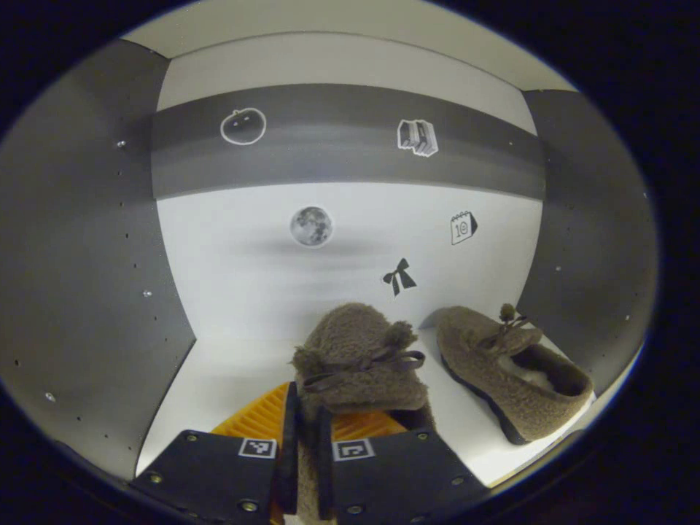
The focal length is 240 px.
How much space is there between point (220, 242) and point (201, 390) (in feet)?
0.612

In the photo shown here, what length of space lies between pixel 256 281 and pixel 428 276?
0.212 m

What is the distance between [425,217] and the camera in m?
0.256

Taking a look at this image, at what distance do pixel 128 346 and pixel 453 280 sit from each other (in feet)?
1.246

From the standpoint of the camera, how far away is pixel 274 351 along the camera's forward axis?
250mm

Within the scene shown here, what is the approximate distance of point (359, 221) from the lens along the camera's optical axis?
0.243 meters

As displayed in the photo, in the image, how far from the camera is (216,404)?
0.159m

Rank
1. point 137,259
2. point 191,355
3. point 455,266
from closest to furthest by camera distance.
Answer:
1. point 137,259
2. point 191,355
3. point 455,266

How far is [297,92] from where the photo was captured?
0.565ft

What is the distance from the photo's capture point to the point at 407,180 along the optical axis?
0.763ft

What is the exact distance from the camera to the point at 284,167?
0.671 feet

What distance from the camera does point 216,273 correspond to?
9.19 inches

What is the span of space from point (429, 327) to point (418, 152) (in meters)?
0.266

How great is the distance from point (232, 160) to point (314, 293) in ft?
0.624

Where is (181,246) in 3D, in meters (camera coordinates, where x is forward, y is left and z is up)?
(0.211, 0.187, 0.021)

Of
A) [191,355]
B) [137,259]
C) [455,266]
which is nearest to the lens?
[137,259]

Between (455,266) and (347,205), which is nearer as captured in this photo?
(347,205)

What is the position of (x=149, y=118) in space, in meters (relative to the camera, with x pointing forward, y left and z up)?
(0.126, 0.198, 0.179)

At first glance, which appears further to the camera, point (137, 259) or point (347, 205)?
point (347, 205)

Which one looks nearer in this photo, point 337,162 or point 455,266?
point 337,162

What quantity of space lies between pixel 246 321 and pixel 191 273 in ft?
0.316

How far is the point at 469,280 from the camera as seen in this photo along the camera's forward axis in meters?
0.306

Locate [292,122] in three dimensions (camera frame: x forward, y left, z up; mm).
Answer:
(186, 49, 158)
